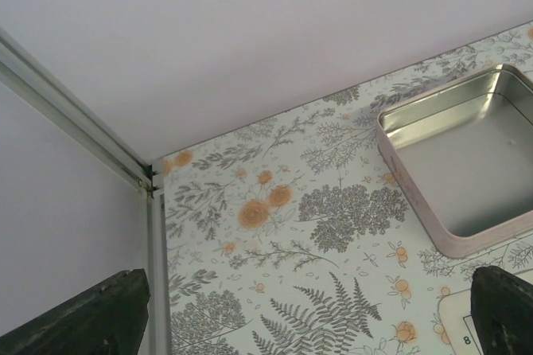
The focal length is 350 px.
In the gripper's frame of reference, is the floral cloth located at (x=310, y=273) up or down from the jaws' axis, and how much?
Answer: 8.0 inches down
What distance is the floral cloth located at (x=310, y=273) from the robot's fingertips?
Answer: around 12.0 inches
